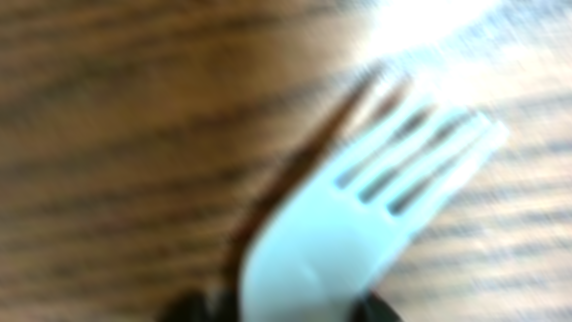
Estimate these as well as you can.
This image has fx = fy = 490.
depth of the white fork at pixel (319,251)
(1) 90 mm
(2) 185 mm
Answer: 1
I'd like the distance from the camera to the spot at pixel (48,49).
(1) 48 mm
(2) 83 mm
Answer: 2
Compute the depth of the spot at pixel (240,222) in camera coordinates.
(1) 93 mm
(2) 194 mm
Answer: 1
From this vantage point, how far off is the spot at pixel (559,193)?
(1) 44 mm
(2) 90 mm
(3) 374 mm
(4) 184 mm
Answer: 2
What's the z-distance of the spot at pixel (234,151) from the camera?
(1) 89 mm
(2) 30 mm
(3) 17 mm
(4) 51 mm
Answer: 1
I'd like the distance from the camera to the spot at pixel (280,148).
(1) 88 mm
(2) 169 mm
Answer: 1
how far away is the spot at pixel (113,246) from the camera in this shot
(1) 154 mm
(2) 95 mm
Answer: 2
